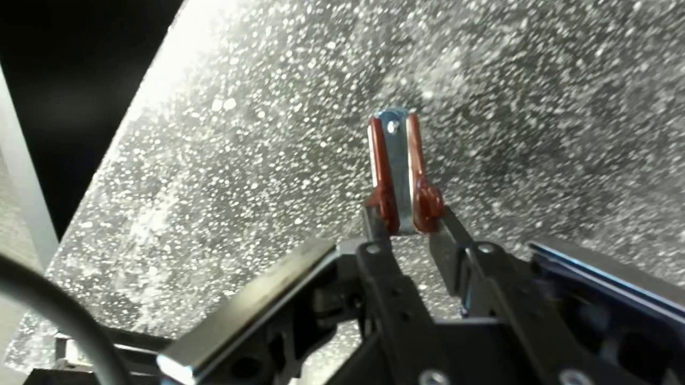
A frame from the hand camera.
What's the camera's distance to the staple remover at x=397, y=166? 176 mm
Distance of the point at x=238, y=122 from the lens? 217 mm
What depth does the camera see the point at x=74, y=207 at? 267 mm
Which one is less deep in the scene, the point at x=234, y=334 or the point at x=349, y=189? The point at x=234, y=334
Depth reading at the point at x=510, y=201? 240 mm
